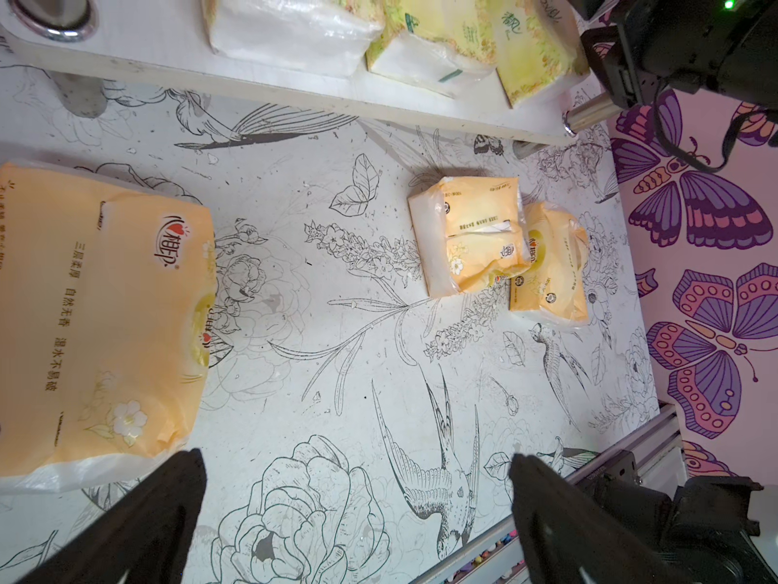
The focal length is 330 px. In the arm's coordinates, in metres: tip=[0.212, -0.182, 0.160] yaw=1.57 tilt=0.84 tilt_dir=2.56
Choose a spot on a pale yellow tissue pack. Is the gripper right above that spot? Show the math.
Pale yellow tissue pack: pixel (57, 357)
Spot straight below the gripper: (242, 407)
Gap right in the picture ≈ -0.089 m
Gap up in the picture ≈ 0.030 m
Picture right, in the arm's axes = (cos(yaw), sin(yaw)) = (cos(1.57), sin(1.57)) = (0.001, 1.000)
Picture up, in the arm's axes = (-sin(yaw), cos(yaw)) = (-1.000, 0.001)
Move = gap right × picture right + gap up × picture up = -0.089 × (0.001, 1.000) + 0.030 × (-1.000, 0.001) = (-0.030, -0.089) m
New position = tip + move = (0.212, -0.182) + (-0.030, -0.089) = (0.182, -0.271) m
Length of the move = √((-0.030)² + (-0.089)²) = 0.094 m
Lined up (within 0.02 m)? 0.094 ≥ 0.02, so no
